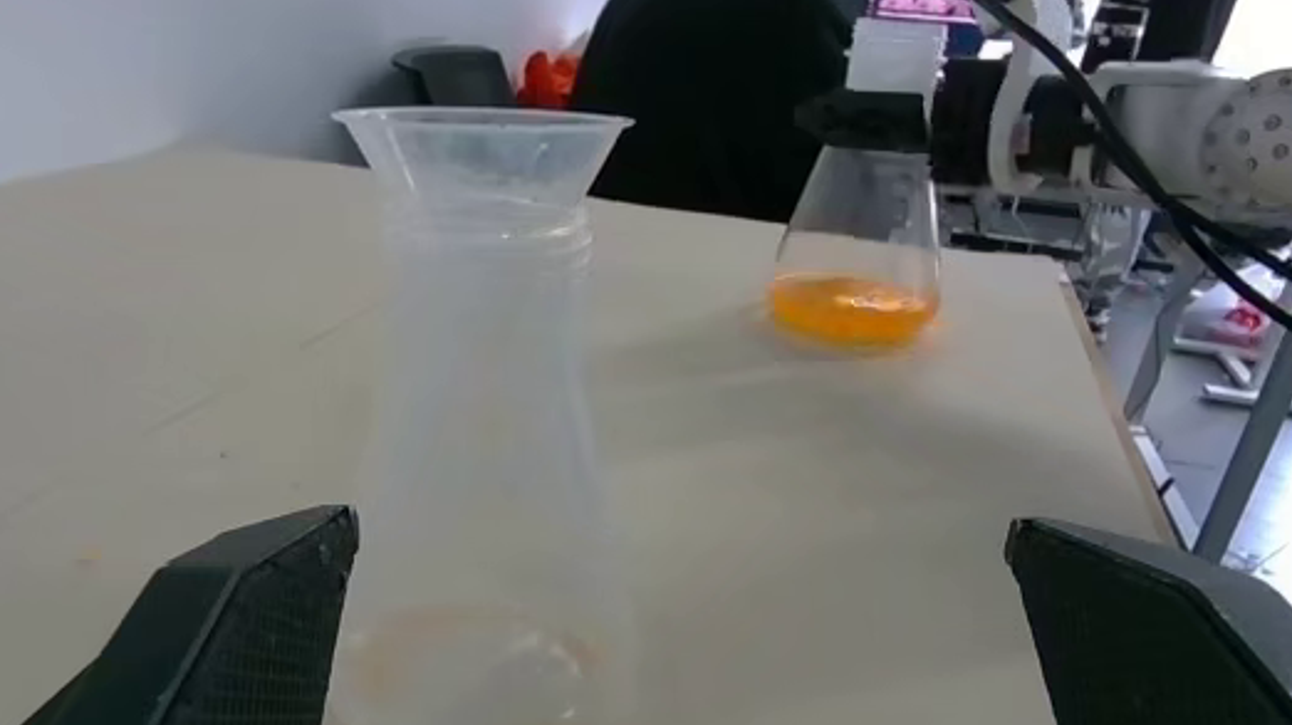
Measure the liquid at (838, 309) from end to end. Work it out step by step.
True size ~ 8.7 cm
Edge pixels: (769, 302), (934, 319)
Apparent size = sqrt((934 - 769)**2 + (319 - 302)**2) = 166 px
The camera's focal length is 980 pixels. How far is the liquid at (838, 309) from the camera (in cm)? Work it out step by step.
Distance = focal length * true size / apparent size = 980 * 8.7 / 166 = 51.4 cm
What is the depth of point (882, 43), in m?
0.44
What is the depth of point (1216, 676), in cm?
6.9
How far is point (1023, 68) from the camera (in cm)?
40.8
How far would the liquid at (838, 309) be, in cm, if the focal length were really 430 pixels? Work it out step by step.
Distance = focal length * true size / apparent size = 430 * 8.7 / 166 = 22.5 cm
